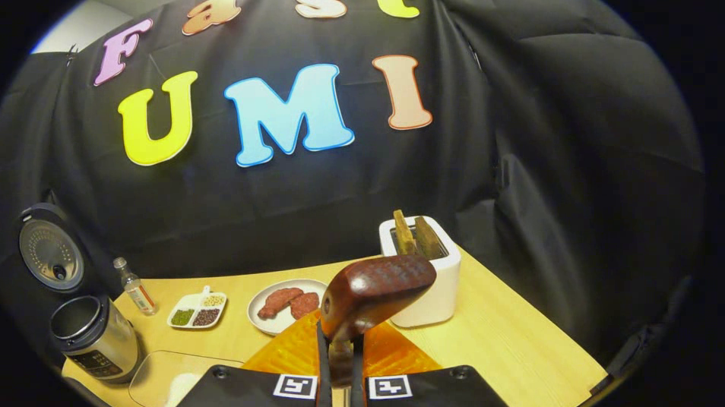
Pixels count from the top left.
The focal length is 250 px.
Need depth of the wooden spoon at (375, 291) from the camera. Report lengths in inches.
2.8 in.
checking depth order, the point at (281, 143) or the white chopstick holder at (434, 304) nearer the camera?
The white chopstick holder at (434, 304).
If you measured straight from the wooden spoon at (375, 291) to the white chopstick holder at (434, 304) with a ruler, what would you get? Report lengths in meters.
0.352 m.
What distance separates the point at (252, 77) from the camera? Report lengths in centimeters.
63.0 cm.
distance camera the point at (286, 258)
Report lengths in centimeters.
77.1 cm.
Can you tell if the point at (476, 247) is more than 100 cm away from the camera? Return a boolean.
False
